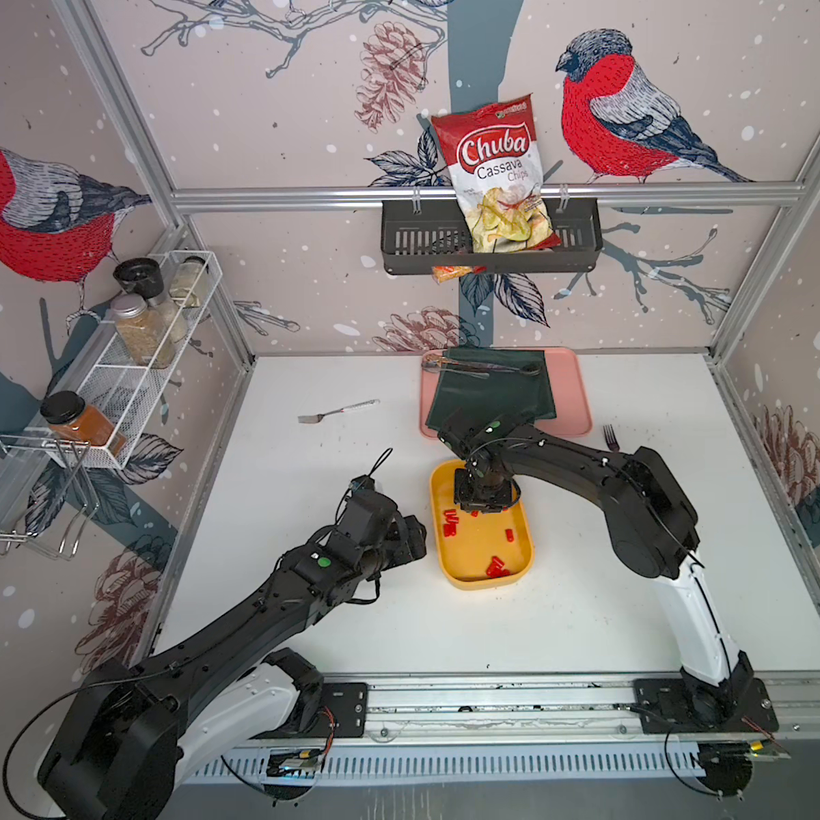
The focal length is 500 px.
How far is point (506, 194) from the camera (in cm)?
85.6
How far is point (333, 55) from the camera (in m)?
0.796
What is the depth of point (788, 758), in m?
0.684
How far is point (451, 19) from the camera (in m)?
0.769
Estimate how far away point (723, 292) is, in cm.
118.0
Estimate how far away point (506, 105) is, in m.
0.841
